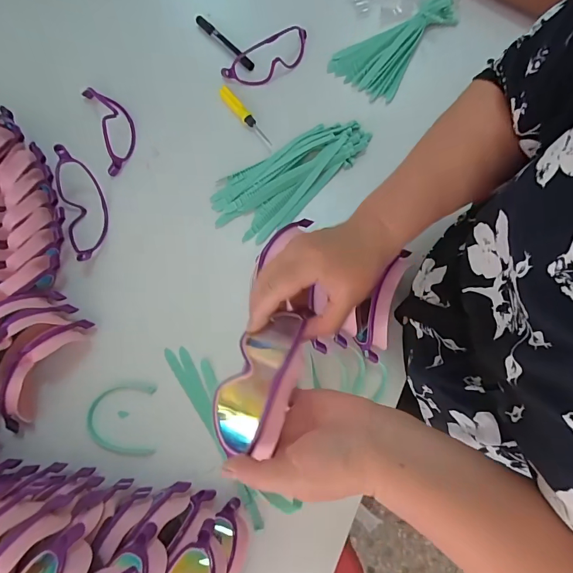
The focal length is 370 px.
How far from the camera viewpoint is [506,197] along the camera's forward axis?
267 mm

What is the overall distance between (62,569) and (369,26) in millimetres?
840

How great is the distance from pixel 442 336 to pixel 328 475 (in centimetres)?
19.4

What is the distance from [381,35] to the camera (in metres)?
0.612

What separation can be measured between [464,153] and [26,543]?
54.8cm

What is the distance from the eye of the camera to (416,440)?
0.258m

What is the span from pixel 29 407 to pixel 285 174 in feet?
1.537

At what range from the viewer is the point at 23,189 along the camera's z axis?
51.3 cm

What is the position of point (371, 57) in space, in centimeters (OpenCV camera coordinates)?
(13.8, -37.1, 59.5)

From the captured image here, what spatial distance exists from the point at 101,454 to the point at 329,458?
1.144 feet

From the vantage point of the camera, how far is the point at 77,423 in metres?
0.482

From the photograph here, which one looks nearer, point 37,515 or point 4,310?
point 37,515

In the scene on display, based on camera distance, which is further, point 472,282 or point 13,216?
point 13,216

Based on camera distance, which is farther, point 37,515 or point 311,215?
point 311,215

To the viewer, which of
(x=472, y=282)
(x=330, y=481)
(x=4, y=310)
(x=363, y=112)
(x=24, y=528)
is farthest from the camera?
(x=363, y=112)

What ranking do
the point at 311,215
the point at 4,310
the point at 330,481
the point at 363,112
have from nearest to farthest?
1. the point at 330,481
2. the point at 4,310
3. the point at 363,112
4. the point at 311,215

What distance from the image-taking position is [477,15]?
0.625m

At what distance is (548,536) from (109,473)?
1.473 ft

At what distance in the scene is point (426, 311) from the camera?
39.5cm

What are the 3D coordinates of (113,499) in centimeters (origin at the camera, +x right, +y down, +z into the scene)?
(-19.9, 24.6, 42.4)

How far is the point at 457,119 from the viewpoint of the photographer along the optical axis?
0.346 meters

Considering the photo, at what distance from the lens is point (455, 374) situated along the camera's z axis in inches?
13.98

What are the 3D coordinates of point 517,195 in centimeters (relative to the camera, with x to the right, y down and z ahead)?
(15.8, -6.2, 25.2)
